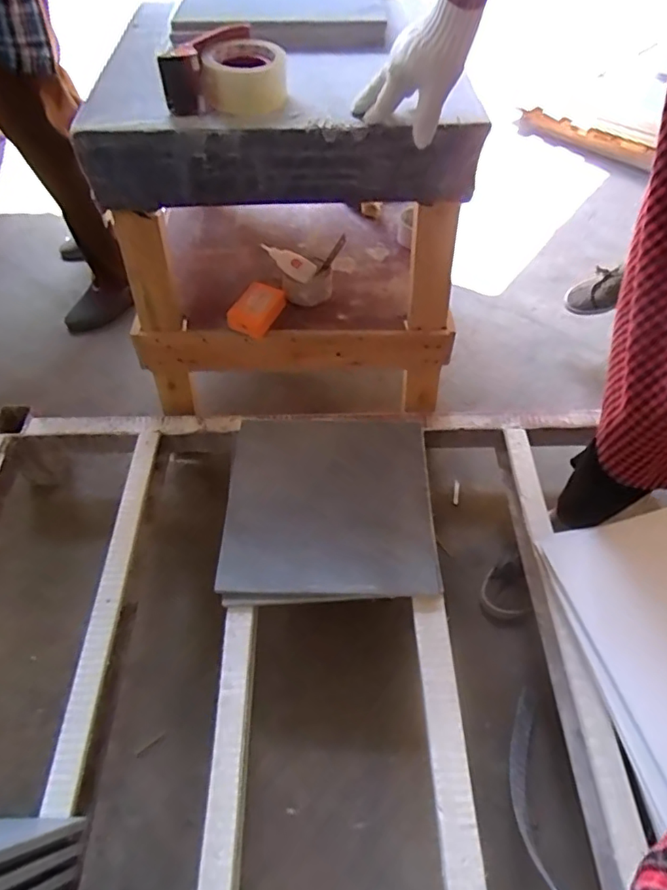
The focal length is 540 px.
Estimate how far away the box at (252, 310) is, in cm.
87.0
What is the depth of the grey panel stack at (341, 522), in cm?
82.3
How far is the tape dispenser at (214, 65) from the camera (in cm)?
64.8
